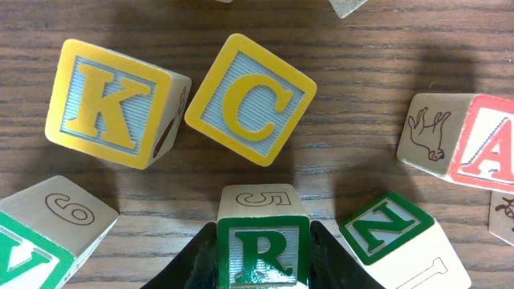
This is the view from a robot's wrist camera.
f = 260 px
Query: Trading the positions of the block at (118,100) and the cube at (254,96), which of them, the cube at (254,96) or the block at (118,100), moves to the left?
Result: the cube
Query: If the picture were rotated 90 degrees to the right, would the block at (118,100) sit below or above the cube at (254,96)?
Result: above
